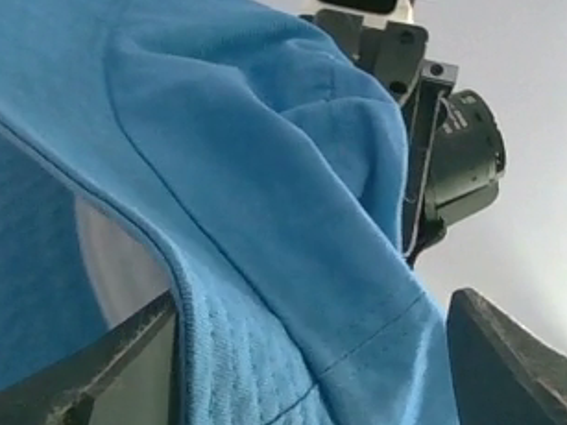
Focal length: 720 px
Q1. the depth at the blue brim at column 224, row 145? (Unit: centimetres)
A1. Approximately 16.2 cm

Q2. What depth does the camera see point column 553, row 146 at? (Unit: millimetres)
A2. Approximately 907 mm

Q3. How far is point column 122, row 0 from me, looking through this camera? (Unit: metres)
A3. Approximately 0.185 m

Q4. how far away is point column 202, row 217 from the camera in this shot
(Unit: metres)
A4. Approximately 0.154 m

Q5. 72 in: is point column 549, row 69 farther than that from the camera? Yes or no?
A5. No

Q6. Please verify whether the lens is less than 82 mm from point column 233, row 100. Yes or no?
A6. No

